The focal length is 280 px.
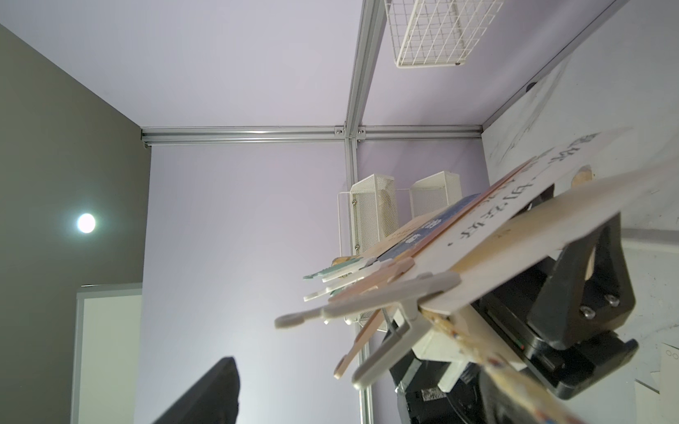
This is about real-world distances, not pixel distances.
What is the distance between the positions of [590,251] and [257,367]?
73.3 centimetres

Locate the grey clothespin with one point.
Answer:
(373, 301)

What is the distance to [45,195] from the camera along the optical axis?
166.3 cm

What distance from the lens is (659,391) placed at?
371mm

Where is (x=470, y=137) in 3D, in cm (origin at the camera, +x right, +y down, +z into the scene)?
(40.4, -21.6, 82.4)

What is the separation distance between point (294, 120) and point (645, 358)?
0.818m

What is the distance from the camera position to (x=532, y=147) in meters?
0.596

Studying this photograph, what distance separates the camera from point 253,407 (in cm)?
67.9

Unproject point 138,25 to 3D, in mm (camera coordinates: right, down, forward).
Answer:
(-310, -269, 446)

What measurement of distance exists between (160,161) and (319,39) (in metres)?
0.556

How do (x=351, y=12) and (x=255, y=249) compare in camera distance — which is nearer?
(x=351, y=12)

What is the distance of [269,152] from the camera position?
796mm

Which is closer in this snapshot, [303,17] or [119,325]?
[303,17]

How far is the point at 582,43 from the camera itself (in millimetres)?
463

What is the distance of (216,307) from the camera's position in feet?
2.358

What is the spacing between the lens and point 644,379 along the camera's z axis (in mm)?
391

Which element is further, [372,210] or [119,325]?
[119,325]

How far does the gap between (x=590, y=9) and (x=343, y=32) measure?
1.373ft
